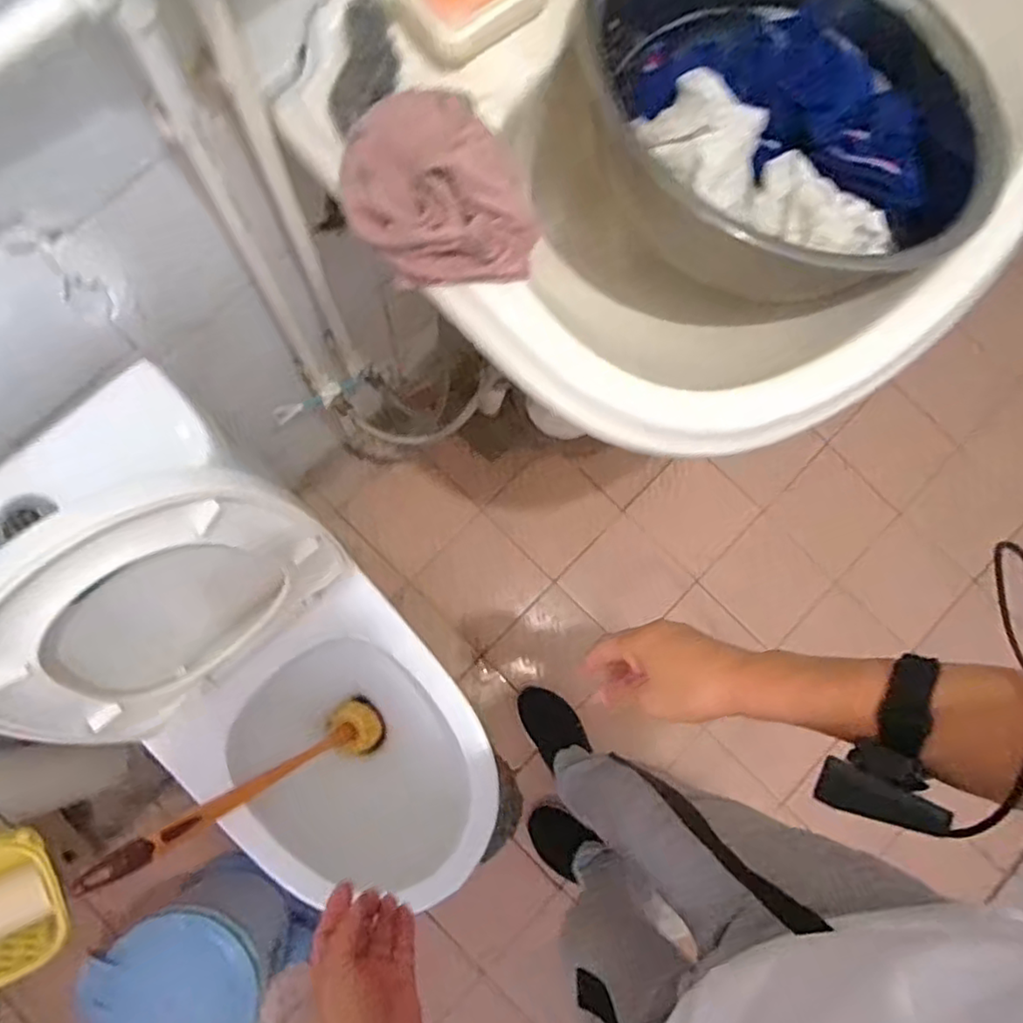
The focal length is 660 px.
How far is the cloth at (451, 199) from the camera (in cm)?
51.9
